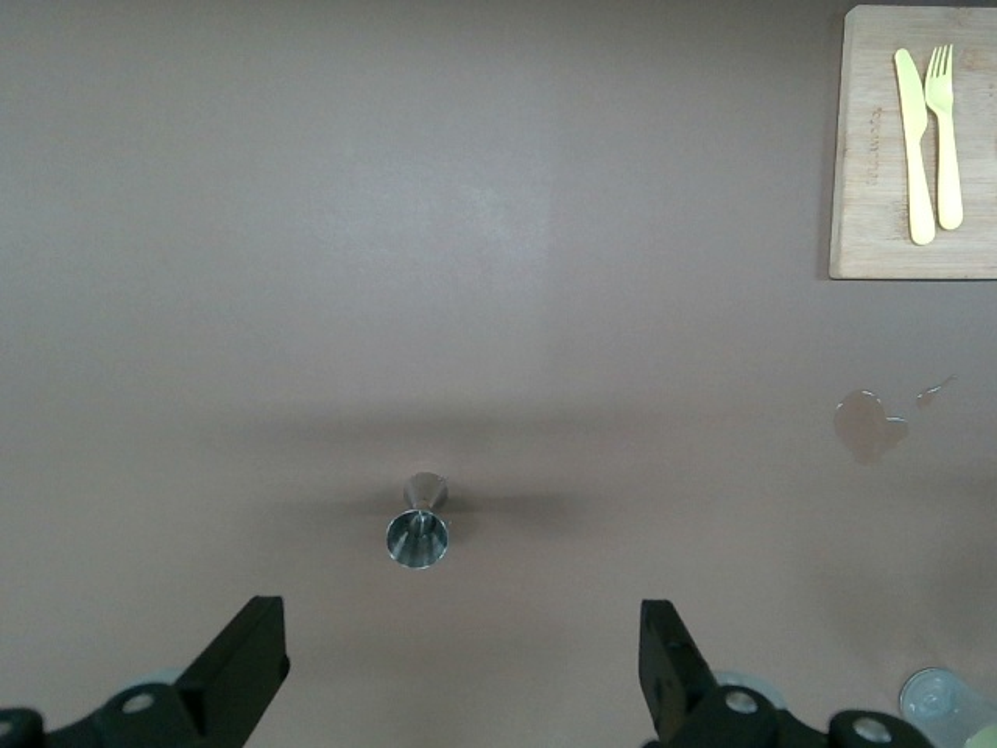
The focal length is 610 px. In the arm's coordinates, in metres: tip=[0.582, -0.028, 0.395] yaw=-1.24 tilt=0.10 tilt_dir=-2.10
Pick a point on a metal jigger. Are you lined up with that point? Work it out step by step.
Metal jigger: at (416, 533)
Going straight down, the gripper lands at: (465, 378)
Offset right in the image: about -0.042 m
Offset up in the image: about -0.104 m
Image right, in the arm's axes = (cos(yaw), sin(yaw)) = (cos(-1.24), sin(-1.24)) = (0.325, -0.946)
Image up, in the arm's axes = (-sin(yaw), cos(yaw)) = (0.946, 0.325)
Move = offset right * image right + offset up * image up = -0.042 * (0.325, -0.946) + (-0.104) * (0.946, 0.325) = (-0.112, 0.006) m
New position = tip + move = (0.582, -0.028) + (-0.112, 0.006) = (0.470, -0.022) m
Length of the move = sqrt((-0.112)^2 + 0.006^2) = 0.112 m
Lined up (within 0.02 m)? 0.112 >= 0.02, so no
